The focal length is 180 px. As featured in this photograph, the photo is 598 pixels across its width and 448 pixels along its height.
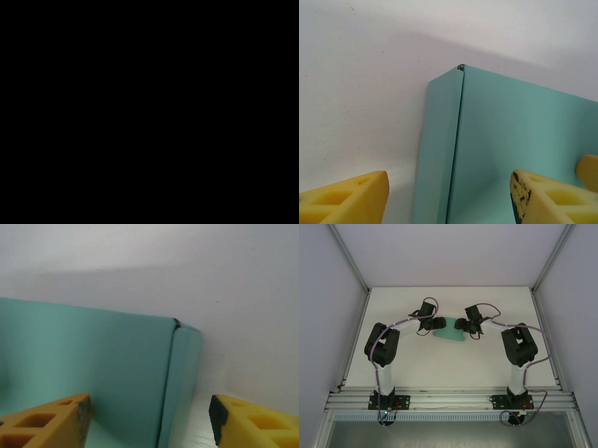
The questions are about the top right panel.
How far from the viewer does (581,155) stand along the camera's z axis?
5.20 inches

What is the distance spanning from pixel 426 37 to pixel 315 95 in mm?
80

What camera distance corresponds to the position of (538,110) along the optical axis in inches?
4.47

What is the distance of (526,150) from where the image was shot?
10.9cm

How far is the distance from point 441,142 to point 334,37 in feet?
0.29

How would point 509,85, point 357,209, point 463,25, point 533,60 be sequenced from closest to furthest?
1. point 357,209
2. point 509,85
3. point 463,25
4. point 533,60

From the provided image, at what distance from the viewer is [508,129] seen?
104 mm

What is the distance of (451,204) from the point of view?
0.283ft

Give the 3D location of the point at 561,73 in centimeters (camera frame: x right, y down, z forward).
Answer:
(12.0, -4.1, 19.1)

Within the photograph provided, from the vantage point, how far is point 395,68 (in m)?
0.12

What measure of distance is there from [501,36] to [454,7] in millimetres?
48

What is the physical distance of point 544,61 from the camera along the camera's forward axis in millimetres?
181

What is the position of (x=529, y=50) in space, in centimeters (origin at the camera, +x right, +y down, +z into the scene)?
(7.8, -5.9, 17.3)

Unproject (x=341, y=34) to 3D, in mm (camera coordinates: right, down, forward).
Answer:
(-64, -47, 110)

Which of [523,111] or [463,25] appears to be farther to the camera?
[463,25]

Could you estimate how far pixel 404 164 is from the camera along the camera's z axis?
12.3cm

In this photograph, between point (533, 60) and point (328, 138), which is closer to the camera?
point (328, 138)

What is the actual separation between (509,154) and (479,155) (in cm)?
2.1

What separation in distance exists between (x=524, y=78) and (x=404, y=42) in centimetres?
11.1

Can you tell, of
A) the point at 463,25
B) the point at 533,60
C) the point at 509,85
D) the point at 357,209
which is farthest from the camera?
the point at 533,60

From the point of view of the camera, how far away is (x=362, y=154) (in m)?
0.11

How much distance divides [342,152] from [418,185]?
5.0cm

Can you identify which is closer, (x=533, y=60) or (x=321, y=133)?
(x=321, y=133)
